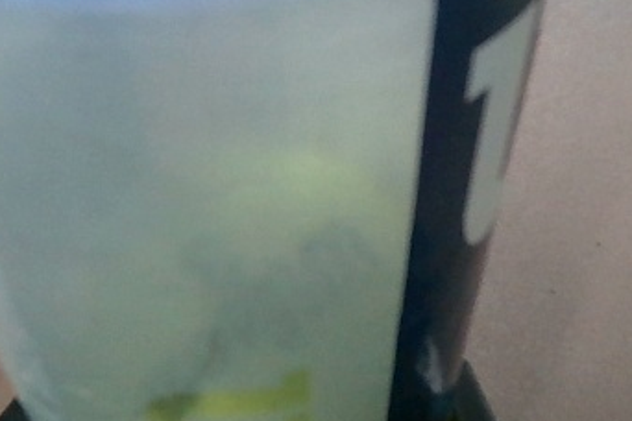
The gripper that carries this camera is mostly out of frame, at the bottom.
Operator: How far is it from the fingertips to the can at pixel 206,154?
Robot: About 11.9 centimetres
